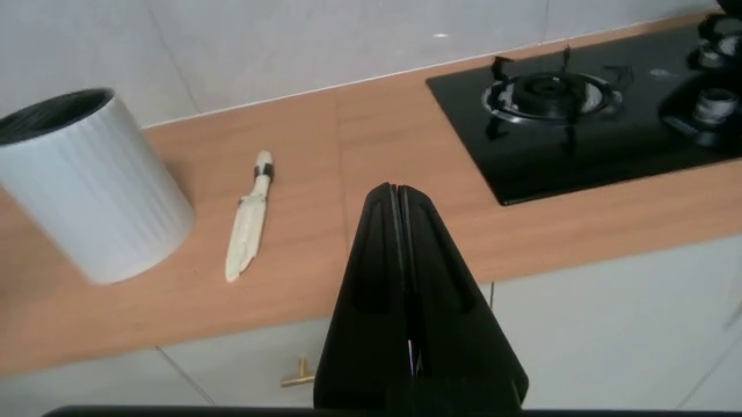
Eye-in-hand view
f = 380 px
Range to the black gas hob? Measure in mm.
551

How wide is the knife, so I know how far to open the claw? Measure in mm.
39

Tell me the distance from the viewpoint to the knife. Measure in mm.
478

